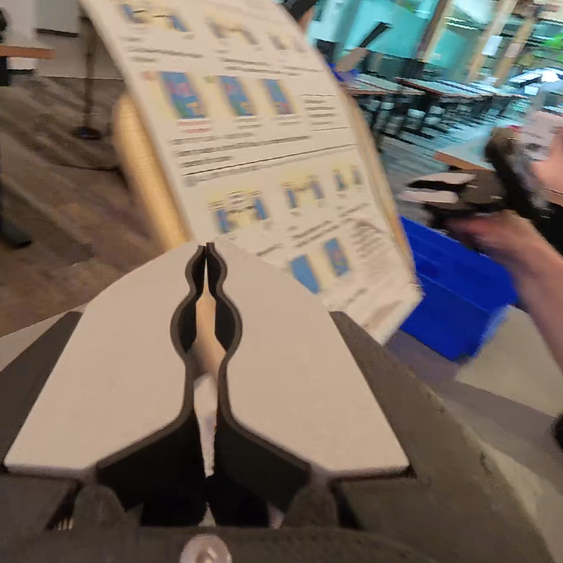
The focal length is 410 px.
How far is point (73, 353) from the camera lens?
0.077 meters

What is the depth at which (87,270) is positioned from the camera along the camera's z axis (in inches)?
67.03

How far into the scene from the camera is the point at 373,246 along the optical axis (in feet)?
1.400

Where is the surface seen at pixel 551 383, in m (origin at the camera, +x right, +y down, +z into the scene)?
(0.399, 0.155, 0.730)

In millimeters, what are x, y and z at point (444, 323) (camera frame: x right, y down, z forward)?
(229, 62, 672)

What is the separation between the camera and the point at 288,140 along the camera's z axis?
1.129 feet

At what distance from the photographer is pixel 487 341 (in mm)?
770

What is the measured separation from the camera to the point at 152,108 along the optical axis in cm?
22.9

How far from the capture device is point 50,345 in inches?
3.04

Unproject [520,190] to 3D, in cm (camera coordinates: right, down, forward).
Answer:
(29.0, -11.7, 59.4)

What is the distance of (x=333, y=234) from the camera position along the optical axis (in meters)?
0.370

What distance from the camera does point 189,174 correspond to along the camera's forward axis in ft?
0.793
